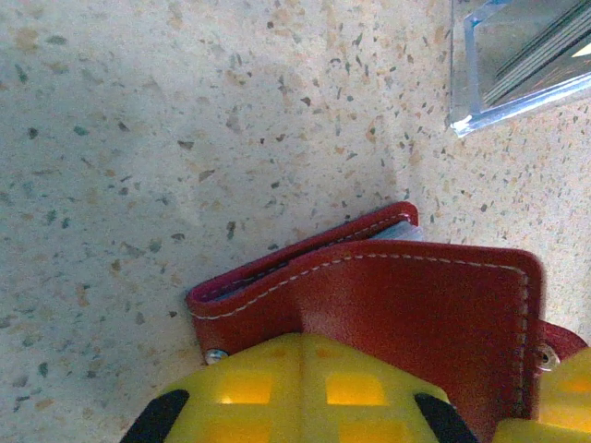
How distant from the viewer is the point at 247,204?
8.5 cm

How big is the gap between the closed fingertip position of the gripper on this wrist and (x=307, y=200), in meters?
0.04

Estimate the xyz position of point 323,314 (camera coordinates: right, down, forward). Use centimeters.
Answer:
(0.7, 2.3, 9.0)

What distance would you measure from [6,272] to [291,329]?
0.06 m

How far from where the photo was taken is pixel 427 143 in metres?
0.11

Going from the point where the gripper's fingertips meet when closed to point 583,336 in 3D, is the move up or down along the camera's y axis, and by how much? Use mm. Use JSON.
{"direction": "down", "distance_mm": 44}

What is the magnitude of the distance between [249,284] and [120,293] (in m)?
0.03

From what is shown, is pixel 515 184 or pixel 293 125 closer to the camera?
pixel 293 125

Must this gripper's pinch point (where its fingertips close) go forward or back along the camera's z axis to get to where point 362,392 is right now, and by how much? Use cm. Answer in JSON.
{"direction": "back", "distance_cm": 2.4}

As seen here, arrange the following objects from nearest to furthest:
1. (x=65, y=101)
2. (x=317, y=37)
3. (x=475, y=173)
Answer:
1. (x=65, y=101)
2. (x=317, y=37)
3. (x=475, y=173)

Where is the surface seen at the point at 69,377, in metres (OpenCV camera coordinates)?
(-0.046, 0.032, 0.073)

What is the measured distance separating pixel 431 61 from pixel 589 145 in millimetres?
128

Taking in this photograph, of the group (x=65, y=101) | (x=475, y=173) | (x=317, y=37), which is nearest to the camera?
(x=65, y=101)

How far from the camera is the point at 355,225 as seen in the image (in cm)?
10.2

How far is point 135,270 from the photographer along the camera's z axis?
0.07 meters

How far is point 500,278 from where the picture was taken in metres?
0.07

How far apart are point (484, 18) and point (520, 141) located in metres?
0.06

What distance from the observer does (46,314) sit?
0.223 feet

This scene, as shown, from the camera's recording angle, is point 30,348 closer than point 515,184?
Yes

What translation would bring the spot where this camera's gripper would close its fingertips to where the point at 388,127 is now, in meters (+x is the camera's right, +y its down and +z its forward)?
(0.025, -0.061, 0.010)

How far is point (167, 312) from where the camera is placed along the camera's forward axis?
8.1cm

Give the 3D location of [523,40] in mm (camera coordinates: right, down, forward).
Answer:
(62, -50, 97)

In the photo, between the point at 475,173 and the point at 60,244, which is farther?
the point at 475,173

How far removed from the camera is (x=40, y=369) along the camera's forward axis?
0.228 ft

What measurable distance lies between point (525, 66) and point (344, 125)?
5.3 centimetres

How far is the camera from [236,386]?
7.0 centimetres

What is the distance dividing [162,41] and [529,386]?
0.323ft
